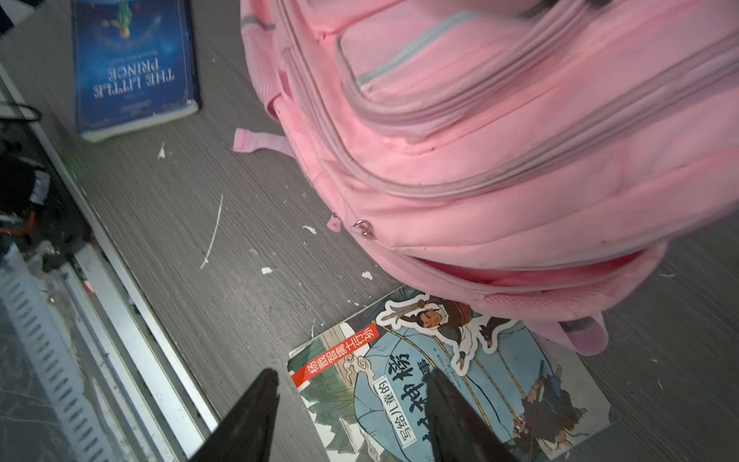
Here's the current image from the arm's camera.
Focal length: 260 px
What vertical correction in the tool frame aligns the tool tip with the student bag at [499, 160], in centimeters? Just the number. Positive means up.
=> 5.8
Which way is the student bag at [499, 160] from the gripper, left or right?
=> right
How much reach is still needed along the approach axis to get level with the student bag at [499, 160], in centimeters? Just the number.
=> 7.7
